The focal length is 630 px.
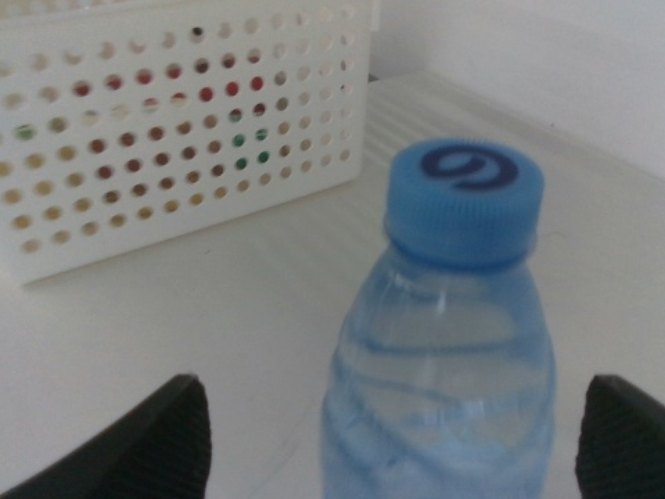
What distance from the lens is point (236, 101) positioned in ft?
1.214

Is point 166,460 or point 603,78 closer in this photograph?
point 166,460

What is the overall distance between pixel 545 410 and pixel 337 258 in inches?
6.06

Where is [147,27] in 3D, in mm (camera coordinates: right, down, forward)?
(-92, -111, 319)

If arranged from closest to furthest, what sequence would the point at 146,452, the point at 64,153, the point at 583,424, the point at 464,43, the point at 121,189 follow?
the point at 146,452, the point at 583,424, the point at 64,153, the point at 121,189, the point at 464,43

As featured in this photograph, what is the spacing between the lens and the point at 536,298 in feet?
1.114

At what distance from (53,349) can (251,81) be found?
181 millimetres

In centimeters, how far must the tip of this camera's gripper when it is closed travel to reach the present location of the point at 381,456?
15.0

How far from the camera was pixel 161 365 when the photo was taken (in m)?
0.308

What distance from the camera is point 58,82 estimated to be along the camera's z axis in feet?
1.016

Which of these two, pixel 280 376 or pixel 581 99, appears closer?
pixel 280 376

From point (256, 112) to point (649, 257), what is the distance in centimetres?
25.2

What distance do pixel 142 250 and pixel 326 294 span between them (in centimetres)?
12.3

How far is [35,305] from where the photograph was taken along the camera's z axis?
350 mm

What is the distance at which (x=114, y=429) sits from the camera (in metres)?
0.095

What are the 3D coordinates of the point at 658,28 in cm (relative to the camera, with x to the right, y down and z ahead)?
(21.5, -14.6, 40.6)

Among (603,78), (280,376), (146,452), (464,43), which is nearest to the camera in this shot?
(146,452)

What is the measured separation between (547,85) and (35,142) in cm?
38.3

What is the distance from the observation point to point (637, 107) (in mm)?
441

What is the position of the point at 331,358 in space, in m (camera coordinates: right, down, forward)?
(0.000, 0.053, 0.307)

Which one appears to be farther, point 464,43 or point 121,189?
point 464,43

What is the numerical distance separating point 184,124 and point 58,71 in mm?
75

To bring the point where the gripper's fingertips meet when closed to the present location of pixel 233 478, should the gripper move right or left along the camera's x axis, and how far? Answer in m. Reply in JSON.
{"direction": "left", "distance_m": 0.052}

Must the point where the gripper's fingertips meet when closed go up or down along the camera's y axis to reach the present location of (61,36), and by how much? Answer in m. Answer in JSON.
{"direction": "up", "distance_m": 0.130}

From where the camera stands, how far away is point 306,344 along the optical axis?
31.6 cm

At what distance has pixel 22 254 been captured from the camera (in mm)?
349

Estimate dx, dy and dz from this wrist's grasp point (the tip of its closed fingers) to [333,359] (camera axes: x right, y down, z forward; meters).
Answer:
(-0.012, 0.022, 0.188)
